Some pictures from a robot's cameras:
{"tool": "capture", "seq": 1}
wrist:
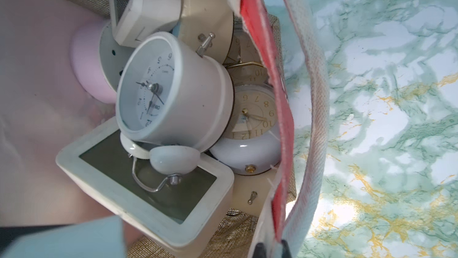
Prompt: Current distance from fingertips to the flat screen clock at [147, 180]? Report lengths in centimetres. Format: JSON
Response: {"estimate_cm": 11.7}

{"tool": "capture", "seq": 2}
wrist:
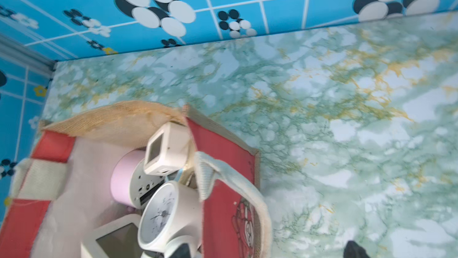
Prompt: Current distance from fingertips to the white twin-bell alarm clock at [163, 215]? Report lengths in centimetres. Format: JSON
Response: {"estimate_cm": 18.7}

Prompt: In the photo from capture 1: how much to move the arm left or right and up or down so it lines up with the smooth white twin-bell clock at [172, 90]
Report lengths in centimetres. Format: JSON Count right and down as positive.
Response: {"right_cm": -5.8, "down_cm": -5.3}

